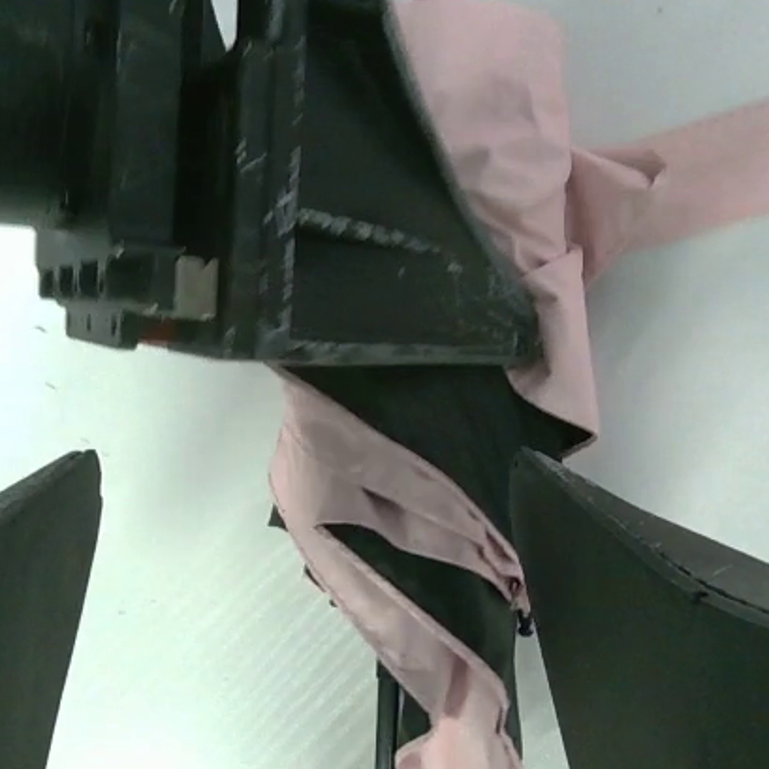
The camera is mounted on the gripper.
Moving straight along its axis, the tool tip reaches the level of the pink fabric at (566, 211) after 8.7 centimetres.
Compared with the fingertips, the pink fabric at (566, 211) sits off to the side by 7.3 centimetres right.
